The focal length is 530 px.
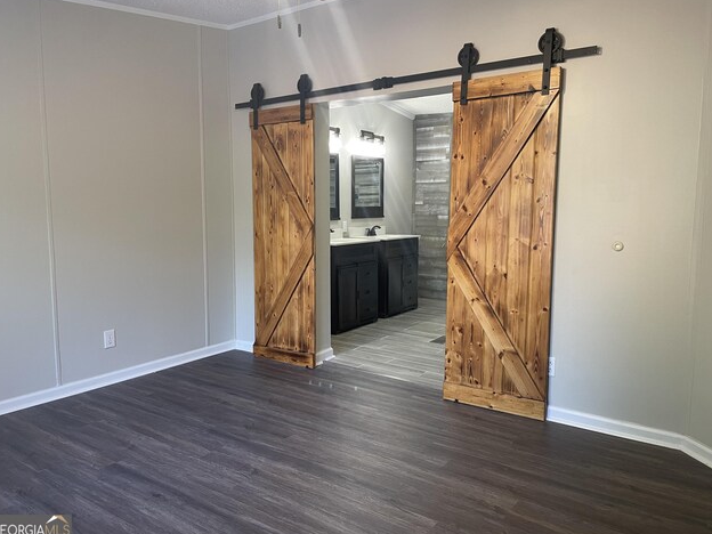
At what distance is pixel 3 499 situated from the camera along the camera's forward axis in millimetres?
2338

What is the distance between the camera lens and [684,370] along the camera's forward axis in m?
2.81

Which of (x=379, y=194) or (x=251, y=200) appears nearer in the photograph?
(x=251, y=200)

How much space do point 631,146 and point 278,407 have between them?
257 centimetres

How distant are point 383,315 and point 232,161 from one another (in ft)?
8.33

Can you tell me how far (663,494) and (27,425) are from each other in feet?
11.1

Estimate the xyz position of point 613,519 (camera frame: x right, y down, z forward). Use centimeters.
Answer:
(107, 105, 222)

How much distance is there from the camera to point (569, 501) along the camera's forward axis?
2355 millimetres

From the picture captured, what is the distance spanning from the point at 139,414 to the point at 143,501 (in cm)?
105

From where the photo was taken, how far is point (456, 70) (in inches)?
133

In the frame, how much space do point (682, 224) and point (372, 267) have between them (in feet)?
11.1

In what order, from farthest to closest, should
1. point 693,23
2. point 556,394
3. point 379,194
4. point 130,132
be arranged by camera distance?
1. point 379,194
2. point 130,132
3. point 556,394
4. point 693,23

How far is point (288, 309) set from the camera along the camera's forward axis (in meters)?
4.37

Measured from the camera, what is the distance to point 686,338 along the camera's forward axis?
9.17ft

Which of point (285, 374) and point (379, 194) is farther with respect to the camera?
point (379, 194)

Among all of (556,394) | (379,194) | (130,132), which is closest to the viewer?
(556,394)

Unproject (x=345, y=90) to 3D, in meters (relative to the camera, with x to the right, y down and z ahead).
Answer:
(-0.08, -1.29, 3.92)

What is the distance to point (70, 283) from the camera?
359 centimetres

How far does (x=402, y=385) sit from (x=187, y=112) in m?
2.71

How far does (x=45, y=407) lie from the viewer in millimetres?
3396

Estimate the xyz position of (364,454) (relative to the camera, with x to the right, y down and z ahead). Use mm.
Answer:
(45, 981, 2791)

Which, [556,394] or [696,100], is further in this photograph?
[556,394]

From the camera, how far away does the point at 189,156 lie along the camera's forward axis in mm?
4296
